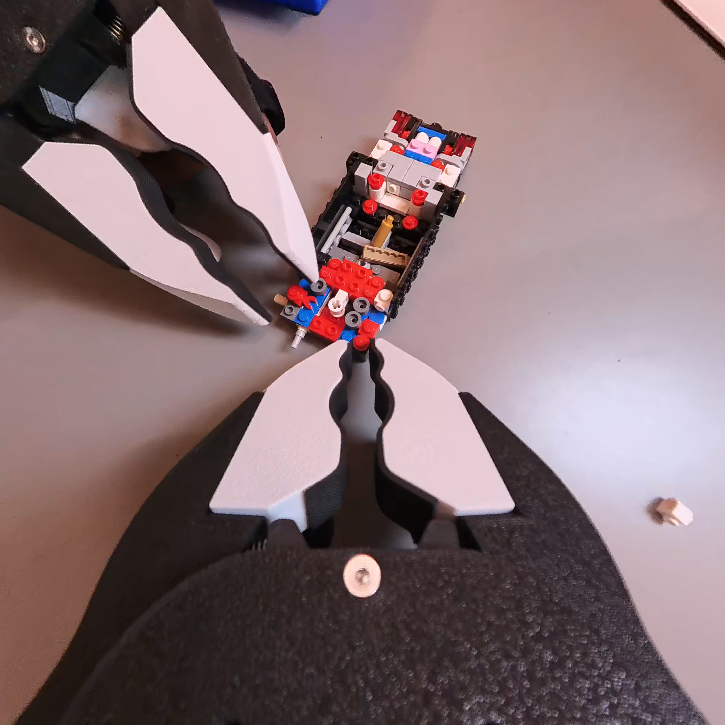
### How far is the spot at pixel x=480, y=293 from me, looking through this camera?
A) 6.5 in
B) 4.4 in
A) 6.5 in

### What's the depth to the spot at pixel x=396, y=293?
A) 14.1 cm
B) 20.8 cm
A) 14.1 cm

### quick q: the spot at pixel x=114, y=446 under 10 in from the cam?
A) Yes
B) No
A) Yes

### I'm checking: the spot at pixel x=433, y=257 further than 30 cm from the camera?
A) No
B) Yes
A) No

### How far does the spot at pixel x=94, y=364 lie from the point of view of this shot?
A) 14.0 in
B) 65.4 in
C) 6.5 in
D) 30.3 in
C) 6.5 in

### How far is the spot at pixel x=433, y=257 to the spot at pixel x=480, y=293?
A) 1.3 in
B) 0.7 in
A) 1.3 in

